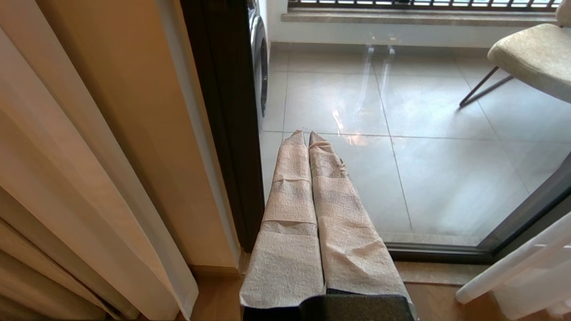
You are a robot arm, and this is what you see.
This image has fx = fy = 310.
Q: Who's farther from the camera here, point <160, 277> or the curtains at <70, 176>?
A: Ranking point <160, 277> and the curtains at <70, 176> by depth, the farther comes out as point <160, 277>.
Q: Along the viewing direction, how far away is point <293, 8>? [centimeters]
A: Judging by eye, point <293, 8> is 197 cm from the camera.
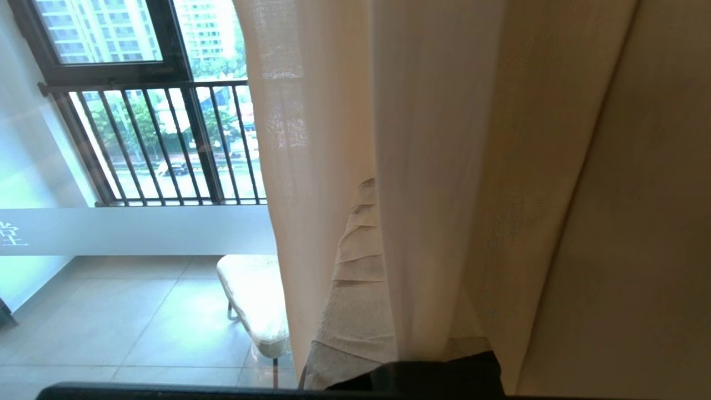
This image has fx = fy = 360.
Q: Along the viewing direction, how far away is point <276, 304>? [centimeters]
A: Judging by eye, point <276, 304> is 128 cm from the camera.
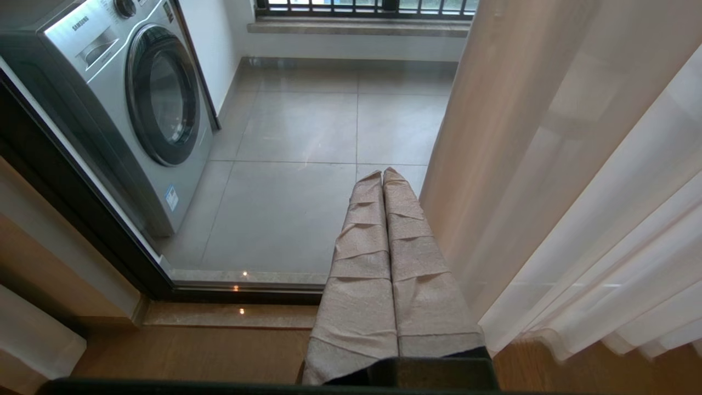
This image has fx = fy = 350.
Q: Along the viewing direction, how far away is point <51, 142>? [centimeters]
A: Judging by eye, point <51, 142> is 69 cm from the camera.
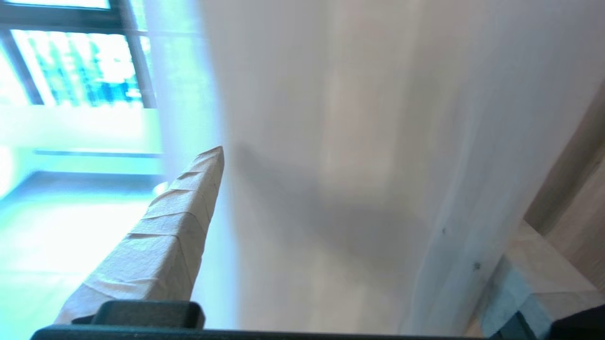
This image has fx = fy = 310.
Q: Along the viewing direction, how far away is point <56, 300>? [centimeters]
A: Judging by eye, point <56, 300> is 146 cm from the camera.
